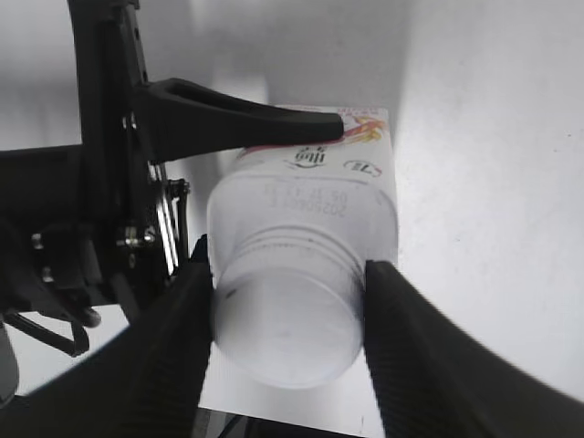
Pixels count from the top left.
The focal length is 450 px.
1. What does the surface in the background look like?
Plain and pale grey
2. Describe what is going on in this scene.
A white object with a rounded end and some printed text is near the middle of the view, with two dark gripper fingers at the bottom. A black mechanical hand reaches in from the left, with one finger across the object. Behind them is a plain, pale surface.
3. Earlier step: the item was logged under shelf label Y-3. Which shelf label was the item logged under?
Y-3
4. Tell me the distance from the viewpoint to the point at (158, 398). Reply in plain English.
The point at (158, 398) sits about 7.5 centimetres away.
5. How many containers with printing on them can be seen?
One
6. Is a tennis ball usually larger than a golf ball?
Yes, a tennis ball is larger than a golf ball.
